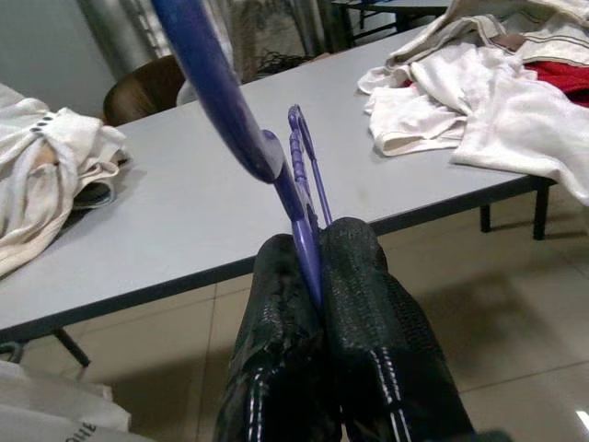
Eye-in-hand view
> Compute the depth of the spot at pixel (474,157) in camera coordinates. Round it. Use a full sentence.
The camera is separated from the spot at pixel (474,157) by 31 cm.
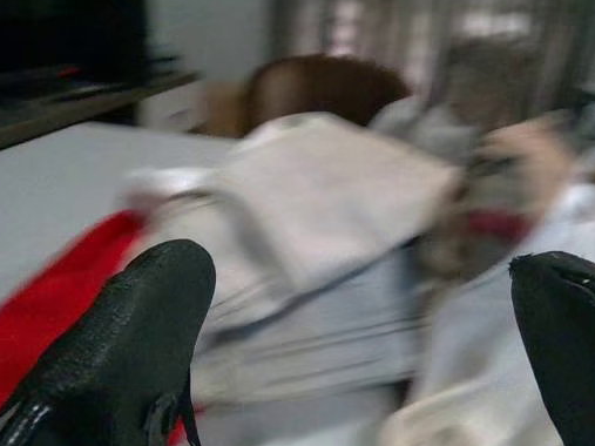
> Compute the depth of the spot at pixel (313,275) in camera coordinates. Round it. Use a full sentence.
The camera is separated from the spot at pixel (313,275) by 27 cm.
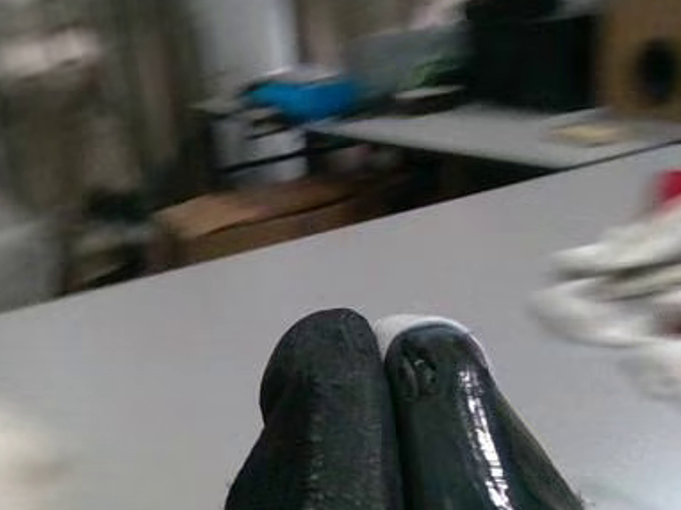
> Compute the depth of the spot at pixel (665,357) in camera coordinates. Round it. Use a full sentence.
The camera is separated from the spot at pixel (665,357) by 47 cm.
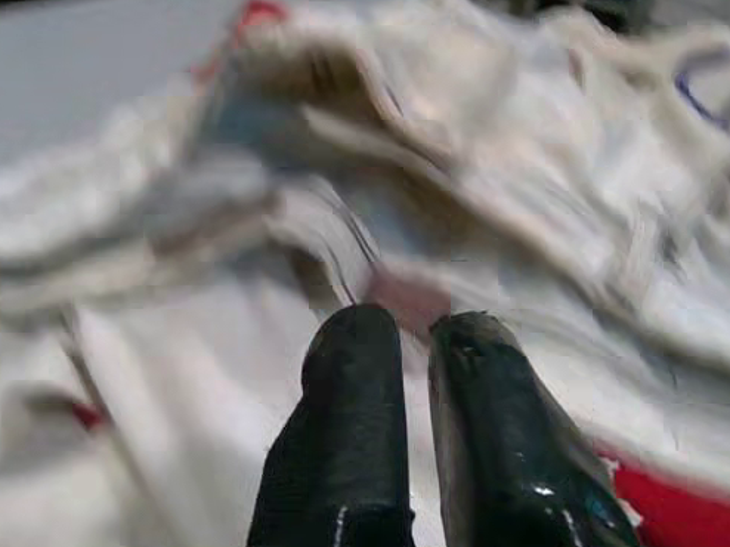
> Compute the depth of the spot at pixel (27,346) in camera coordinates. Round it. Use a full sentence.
The camera is separated from the spot at pixel (27,346) by 22 cm.
